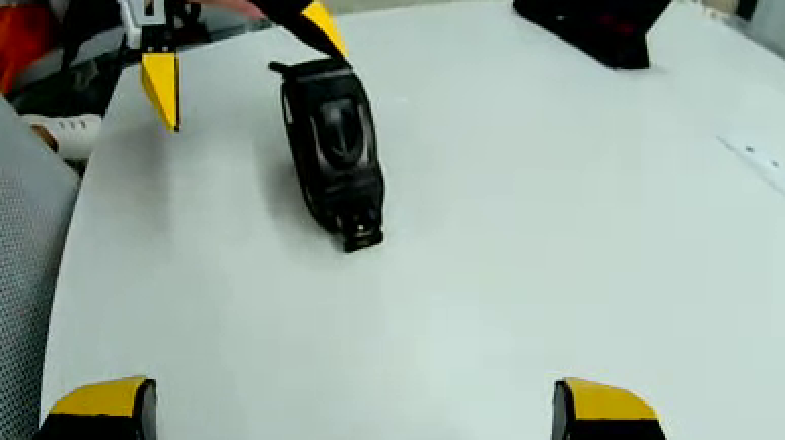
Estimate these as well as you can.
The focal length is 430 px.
[INFO] width of the tape measure seen at (333, 149) in scene: 4.8 cm
[INFO] depth of the tape measure seen at (333, 149): 22.6 cm
[INFO] longest side of the tape measure seen at (333, 149): 10.9 cm
